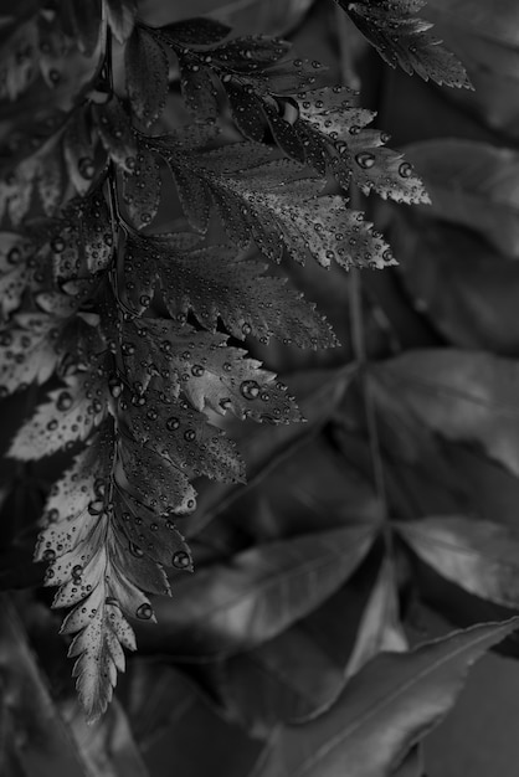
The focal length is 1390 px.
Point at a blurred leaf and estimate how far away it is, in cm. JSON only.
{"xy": [253, 595], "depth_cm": 38.2}
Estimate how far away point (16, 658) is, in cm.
36.7
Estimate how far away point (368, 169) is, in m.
0.25
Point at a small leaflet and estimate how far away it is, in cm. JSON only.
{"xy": [203, 371], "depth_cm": 25.6}
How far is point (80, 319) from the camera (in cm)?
25.7
